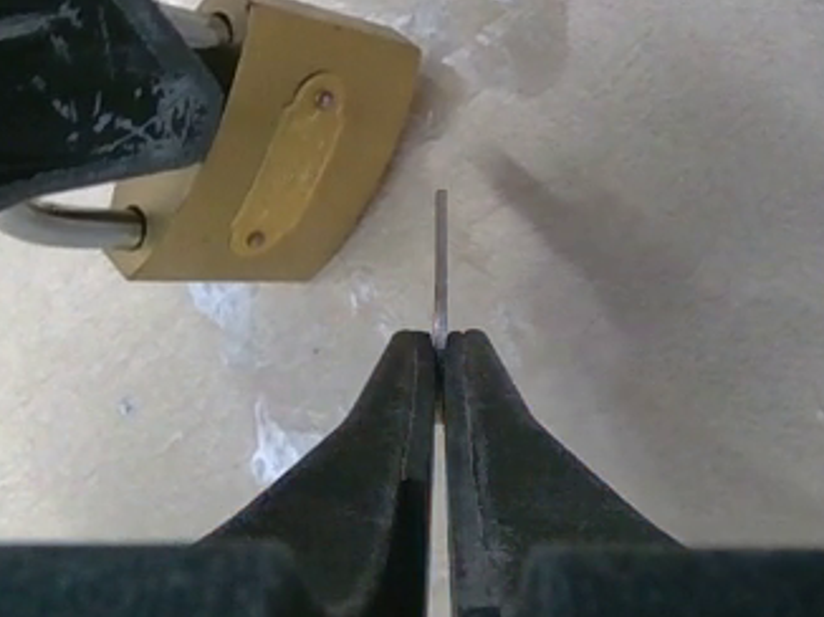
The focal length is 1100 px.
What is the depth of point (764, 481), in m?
0.162
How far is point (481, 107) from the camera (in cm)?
19.1
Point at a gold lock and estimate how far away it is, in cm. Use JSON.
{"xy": [248, 216], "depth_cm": 17.3}
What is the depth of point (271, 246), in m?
0.182
